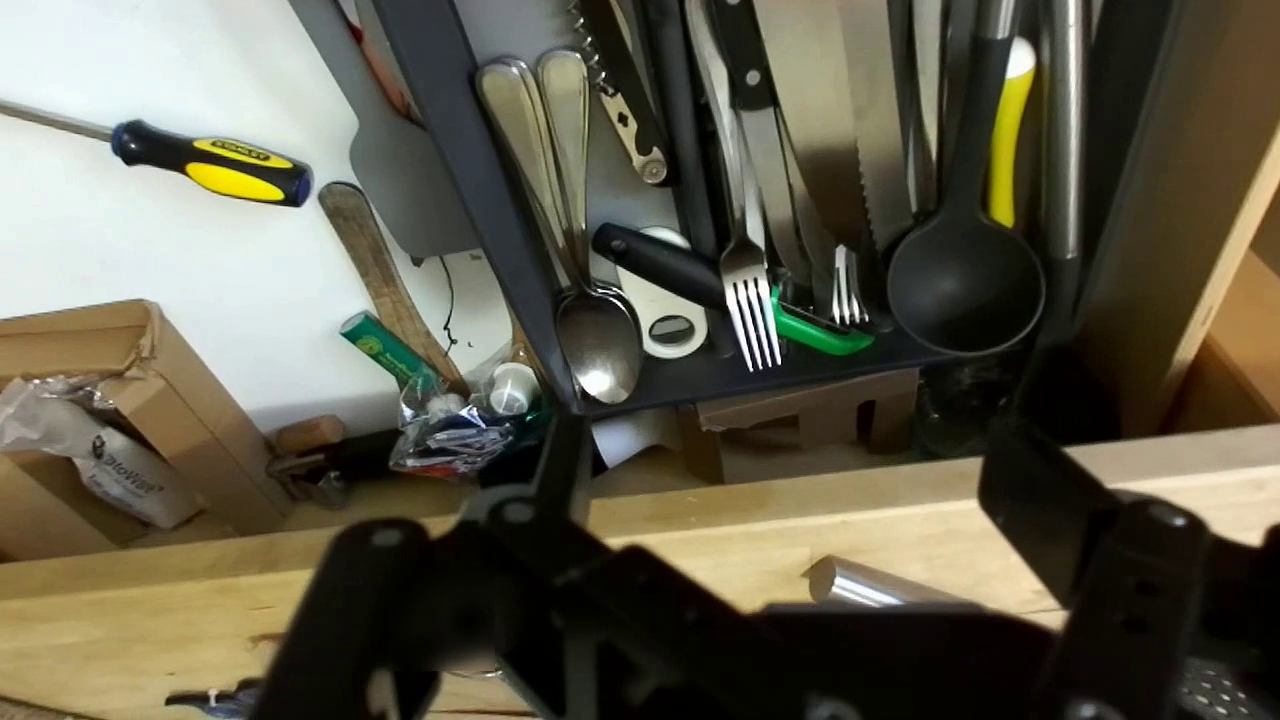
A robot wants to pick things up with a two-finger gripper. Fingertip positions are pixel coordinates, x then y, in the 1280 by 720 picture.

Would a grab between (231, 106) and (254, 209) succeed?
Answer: Yes

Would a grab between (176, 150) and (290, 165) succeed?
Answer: No

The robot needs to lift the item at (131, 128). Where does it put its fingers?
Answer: [[231, 100], [237, 209]]

